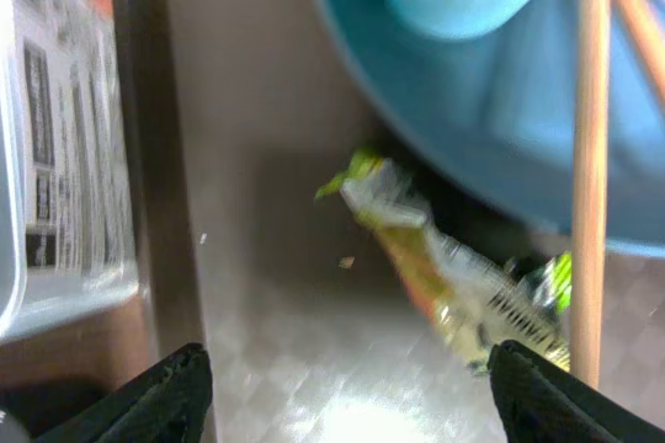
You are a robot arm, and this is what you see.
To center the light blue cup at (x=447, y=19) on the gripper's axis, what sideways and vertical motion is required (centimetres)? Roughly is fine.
Right: 4 centimetres, then up: 7 centimetres.
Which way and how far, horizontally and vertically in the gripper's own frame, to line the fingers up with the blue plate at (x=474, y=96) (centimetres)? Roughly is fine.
Right: 5 centimetres, then up: 5 centimetres.
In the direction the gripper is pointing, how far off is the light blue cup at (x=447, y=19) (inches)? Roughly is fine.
4 inches.
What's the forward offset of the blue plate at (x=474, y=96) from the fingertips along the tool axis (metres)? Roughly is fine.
0.08 metres.
